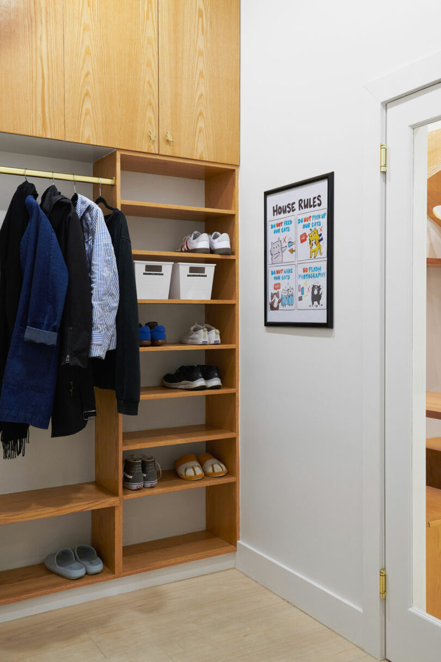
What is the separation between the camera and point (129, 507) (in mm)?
2885

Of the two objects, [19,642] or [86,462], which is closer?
[19,642]

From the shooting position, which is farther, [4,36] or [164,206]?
[164,206]

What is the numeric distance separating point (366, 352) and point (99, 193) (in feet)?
4.60

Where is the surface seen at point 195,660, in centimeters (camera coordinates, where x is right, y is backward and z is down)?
(-9, -208, 120)

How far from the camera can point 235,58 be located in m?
2.81

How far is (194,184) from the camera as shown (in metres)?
3.08

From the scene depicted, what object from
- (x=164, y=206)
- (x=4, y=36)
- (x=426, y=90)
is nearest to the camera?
(x=426, y=90)

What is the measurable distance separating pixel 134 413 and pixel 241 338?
73cm

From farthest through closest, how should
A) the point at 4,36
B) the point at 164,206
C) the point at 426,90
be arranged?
1. the point at 164,206
2. the point at 4,36
3. the point at 426,90

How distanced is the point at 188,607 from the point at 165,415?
0.93 metres

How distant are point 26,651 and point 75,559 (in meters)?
0.49

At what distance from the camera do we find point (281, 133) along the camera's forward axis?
8.43 ft

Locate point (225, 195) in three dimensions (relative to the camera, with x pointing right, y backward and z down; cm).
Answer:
(2, -295, -70)

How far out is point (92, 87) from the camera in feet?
7.97

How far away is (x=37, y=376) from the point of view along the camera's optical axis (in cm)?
220

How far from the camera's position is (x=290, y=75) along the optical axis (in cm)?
251

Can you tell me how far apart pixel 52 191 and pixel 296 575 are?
6.34ft

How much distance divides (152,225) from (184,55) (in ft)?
2.67

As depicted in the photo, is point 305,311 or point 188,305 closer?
point 305,311

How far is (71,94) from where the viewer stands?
2.38 metres

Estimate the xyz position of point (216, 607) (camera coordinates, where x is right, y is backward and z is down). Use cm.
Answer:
(-2, -247, 120)

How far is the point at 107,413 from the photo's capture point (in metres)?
2.64
